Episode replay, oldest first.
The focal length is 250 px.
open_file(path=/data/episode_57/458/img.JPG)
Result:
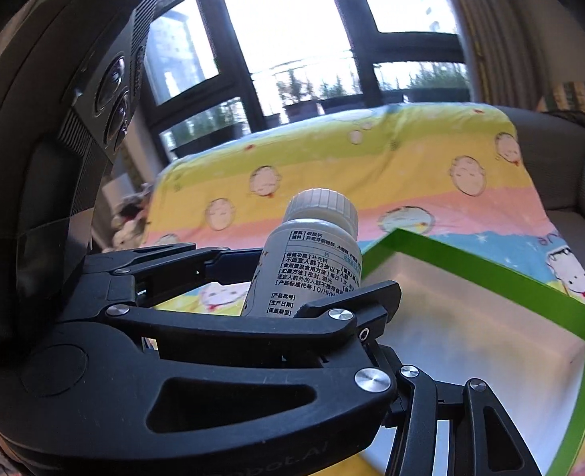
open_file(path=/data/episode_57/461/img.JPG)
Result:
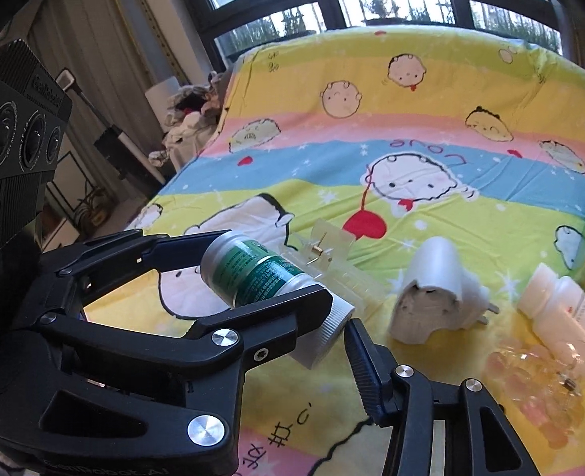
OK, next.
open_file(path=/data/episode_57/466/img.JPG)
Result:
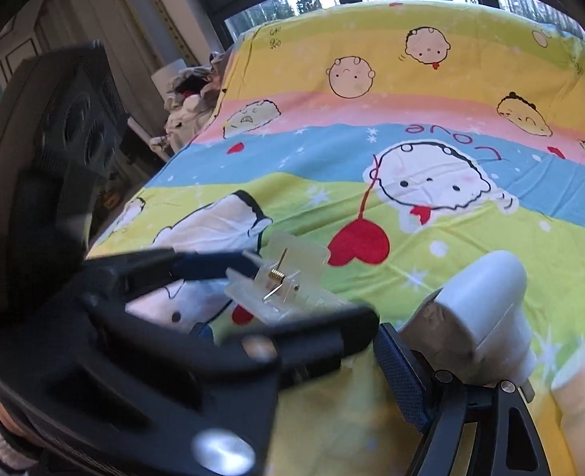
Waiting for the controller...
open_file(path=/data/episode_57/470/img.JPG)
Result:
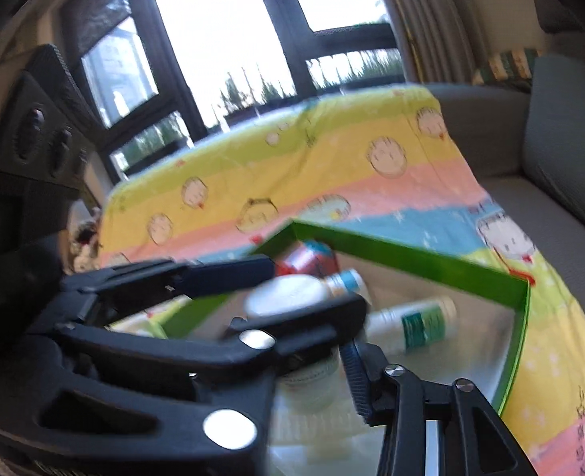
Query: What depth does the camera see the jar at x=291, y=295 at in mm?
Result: About 108mm
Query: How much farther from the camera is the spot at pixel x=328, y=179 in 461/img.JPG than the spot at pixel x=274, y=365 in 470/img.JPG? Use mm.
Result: 226mm
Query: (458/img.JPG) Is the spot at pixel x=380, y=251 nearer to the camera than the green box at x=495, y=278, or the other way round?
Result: The green box at x=495, y=278
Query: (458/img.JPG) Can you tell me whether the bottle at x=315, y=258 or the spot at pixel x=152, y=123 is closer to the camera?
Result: The bottle at x=315, y=258
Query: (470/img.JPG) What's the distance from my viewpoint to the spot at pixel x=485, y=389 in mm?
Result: About 123mm
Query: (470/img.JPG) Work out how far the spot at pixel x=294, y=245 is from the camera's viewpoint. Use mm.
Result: About 319mm
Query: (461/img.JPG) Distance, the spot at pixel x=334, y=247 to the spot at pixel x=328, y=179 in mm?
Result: About 149mm
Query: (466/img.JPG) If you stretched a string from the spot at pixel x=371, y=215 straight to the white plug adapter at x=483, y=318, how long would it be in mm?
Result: About 117mm
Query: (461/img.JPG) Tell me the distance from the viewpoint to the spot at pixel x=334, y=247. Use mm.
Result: About 153mm
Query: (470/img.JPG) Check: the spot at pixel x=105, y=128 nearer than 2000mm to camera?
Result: Yes
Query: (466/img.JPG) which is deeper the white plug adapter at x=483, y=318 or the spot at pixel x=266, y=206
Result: The spot at pixel x=266, y=206
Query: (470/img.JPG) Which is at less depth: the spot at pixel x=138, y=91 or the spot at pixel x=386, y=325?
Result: The spot at pixel x=386, y=325
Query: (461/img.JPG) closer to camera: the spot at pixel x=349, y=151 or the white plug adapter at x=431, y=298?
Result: The white plug adapter at x=431, y=298
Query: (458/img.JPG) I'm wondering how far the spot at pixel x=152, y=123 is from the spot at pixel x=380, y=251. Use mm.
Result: About 1504mm
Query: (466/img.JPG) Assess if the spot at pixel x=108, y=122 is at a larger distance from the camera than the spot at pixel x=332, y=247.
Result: No
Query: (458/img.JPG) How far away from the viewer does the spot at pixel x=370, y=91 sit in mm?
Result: About 971mm
